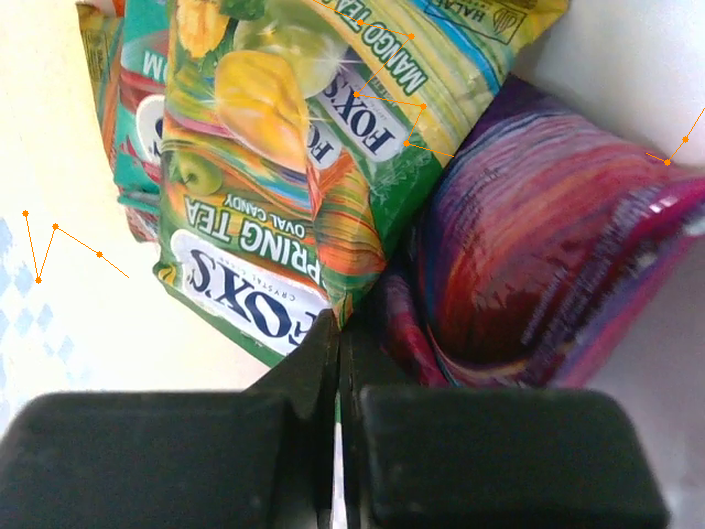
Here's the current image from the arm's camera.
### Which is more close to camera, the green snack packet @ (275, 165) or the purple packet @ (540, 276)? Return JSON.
{"result": "purple packet"}

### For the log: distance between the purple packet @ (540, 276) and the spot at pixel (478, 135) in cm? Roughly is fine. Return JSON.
{"result_cm": 4}

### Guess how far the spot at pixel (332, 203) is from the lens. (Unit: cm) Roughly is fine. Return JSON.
{"result_cm": 11}

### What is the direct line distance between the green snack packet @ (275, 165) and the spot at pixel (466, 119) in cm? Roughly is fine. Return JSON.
{"result_cm": 5}

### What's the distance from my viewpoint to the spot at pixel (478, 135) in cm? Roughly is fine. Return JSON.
{"result_cm": 10}

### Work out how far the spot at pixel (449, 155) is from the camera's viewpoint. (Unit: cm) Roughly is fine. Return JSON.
{"result_cm": 10}

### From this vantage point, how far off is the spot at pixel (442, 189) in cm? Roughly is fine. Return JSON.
{"result_cm": 10}

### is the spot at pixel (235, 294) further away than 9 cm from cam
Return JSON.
{"result": true}

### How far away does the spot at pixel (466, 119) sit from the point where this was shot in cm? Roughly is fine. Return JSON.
{"result_cm": 10}

